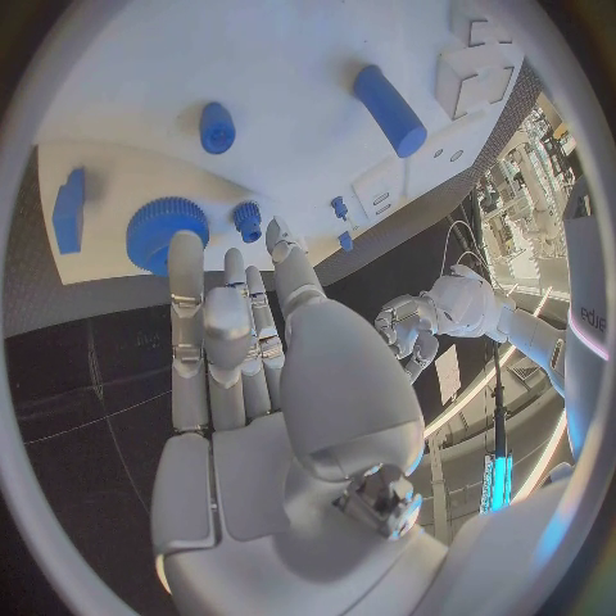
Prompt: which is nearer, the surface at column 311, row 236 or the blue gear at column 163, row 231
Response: The blue gear at column 163, row 231 is in front.

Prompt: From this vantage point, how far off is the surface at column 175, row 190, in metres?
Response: About 0.079 metres from the camera.

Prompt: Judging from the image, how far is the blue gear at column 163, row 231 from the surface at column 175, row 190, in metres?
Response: Best guess: 0.022 metres.

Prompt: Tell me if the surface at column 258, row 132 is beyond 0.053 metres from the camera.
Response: yes

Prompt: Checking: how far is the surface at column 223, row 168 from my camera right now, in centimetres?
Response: I'd estimate 8.6 centimetres.

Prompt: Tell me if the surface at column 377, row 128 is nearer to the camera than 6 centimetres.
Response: no

